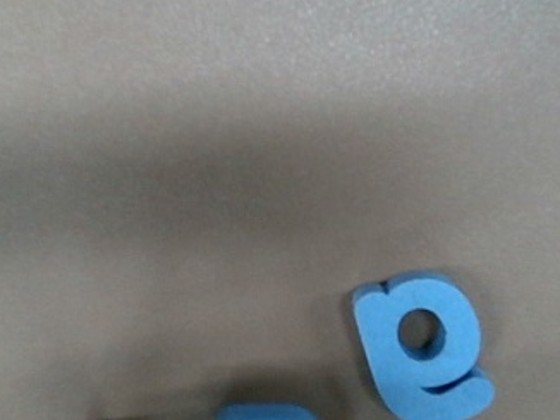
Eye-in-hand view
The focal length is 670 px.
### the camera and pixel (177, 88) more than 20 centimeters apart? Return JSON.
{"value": false}

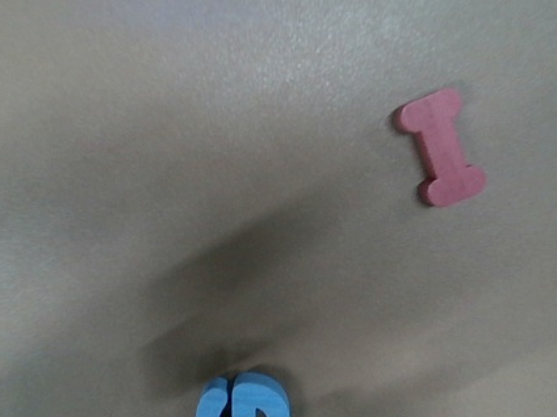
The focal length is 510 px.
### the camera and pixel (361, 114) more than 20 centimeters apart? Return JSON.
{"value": false}

